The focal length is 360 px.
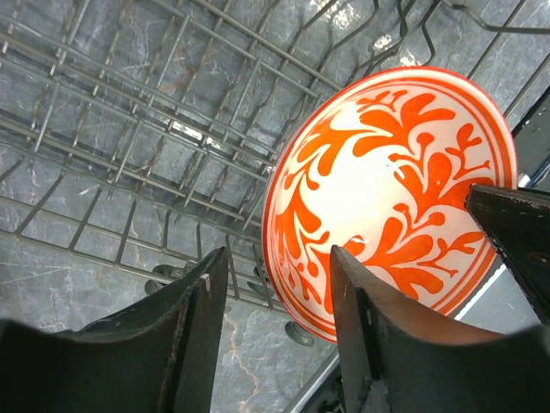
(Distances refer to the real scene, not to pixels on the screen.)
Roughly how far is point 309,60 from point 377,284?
238 mm

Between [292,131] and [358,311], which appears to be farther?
[292,131]

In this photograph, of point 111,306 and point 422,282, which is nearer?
point 422,282

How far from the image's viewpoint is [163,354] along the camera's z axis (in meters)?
0.068

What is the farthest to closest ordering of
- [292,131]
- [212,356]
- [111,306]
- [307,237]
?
[111,306], [292,131], [307,237], [212,356]

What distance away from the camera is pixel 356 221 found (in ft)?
0.603

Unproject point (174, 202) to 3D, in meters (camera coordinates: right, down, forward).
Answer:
(-0.089, -0.003, 0.325)

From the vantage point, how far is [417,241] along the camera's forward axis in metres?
0.183

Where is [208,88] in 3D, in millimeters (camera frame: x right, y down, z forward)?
(-53, -93, 288)

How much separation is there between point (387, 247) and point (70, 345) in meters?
0.164

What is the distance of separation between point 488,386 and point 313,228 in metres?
0.136

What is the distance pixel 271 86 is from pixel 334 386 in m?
0.384

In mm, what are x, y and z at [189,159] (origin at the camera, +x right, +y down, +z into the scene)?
(-72, -40, 309)

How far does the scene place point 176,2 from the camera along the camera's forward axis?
0.257 metres

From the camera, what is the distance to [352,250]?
0.607ft

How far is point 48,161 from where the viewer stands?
0.940 ft

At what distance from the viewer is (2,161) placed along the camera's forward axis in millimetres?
283

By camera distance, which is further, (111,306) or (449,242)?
(111,306)

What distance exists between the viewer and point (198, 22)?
0.263 m

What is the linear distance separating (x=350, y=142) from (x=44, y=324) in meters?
0.352

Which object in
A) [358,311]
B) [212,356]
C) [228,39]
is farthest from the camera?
[228,39]

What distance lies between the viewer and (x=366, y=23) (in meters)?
0.286

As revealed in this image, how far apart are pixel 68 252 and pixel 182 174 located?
11.7 centimetres
